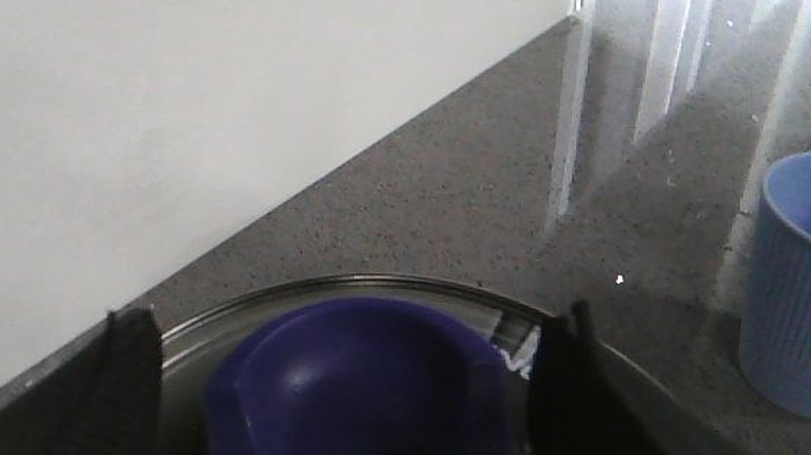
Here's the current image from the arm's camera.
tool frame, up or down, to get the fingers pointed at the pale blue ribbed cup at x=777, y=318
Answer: down
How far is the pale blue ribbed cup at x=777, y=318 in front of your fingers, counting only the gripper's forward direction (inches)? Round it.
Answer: 7
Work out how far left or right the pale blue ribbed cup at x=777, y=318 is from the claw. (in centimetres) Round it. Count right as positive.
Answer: 19
